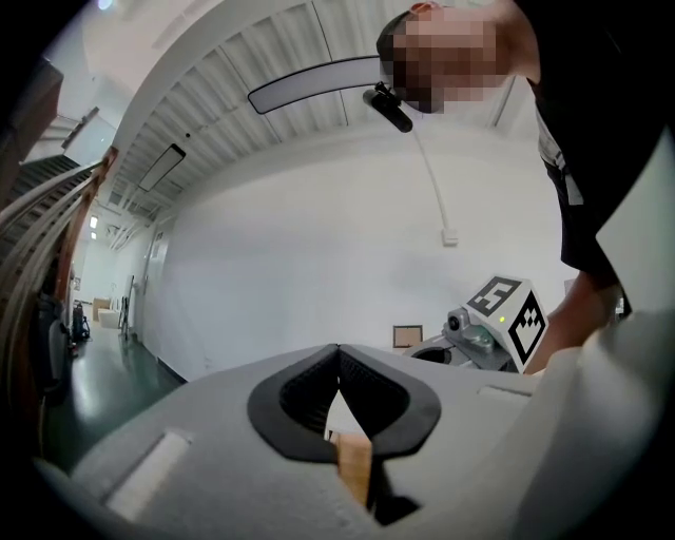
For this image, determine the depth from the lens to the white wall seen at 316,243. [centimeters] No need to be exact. 105
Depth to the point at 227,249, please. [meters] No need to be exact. 1.25
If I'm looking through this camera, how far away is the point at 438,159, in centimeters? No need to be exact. 100
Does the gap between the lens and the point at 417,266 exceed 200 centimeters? No
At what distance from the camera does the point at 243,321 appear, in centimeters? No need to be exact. 103
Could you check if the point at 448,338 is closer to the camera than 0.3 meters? Yes
